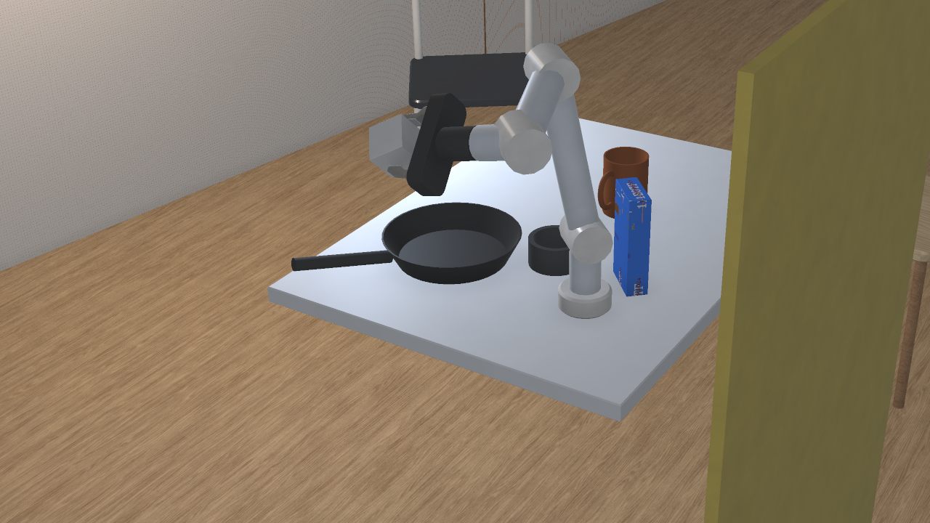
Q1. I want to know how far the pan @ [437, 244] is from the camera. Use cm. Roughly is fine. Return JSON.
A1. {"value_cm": 223}

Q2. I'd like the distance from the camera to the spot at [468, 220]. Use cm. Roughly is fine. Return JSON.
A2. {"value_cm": 228}

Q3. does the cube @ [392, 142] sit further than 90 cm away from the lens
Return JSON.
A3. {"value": true}

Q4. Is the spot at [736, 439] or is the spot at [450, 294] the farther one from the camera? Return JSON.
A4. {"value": "spot at [450, 294]"}

